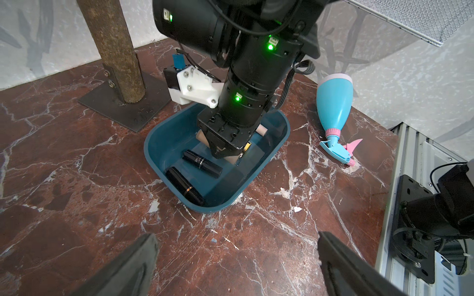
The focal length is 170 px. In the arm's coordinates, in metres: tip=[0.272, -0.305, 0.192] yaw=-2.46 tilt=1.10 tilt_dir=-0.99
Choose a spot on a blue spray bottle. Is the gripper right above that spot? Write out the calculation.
Blue spray bottle: pixel (334, 93)
Where the gripper would land: (212, 261)
Offset right in the image ≈ 0.268 m
Offset up in the image ≈ 0.324 m
Image right, in the arm's axes = (cos(yaw), sin(yaw)) = (cos(-2.46), sin(-2.46)) = (-0.777, -0.630)
Image up, in the arm's axes = (-sin(yaw), cos(yaw)) = (0.630, -0.777)
Move = offset right × image right + offset up × image up = 0.268 × (-0.777, -0.630) + 0.324 × (0.630, -0.777) = (-0.004, -0.421) m
Goal = tip + move = (0.272, -0.305) + (-0.004, -0.421) = (0.268, -0.726) m
Length of the move = √((-0.004)² + (-0.421)²) = 0.421 m
Lined up (within 0.02 m)? 0.421 ≥ 0.02, so no
